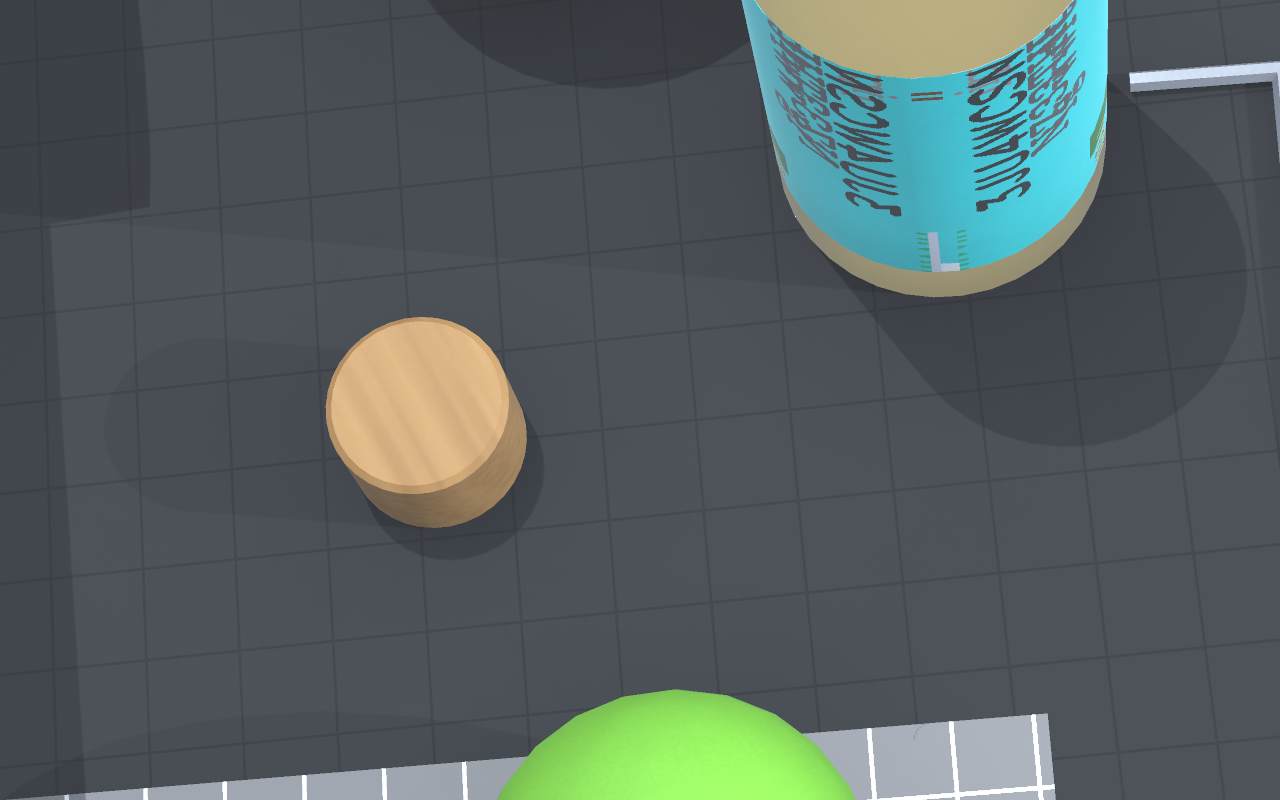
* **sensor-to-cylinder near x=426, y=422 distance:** 0.71 meters
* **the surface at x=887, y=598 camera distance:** 0.72 meters
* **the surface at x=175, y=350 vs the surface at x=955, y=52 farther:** the surface at x=175, y=350
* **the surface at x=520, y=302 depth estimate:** 0.75 meters
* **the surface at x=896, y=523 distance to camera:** 0.72 meters
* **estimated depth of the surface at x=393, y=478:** 0.71 meters
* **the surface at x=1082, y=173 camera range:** 0.71 meters
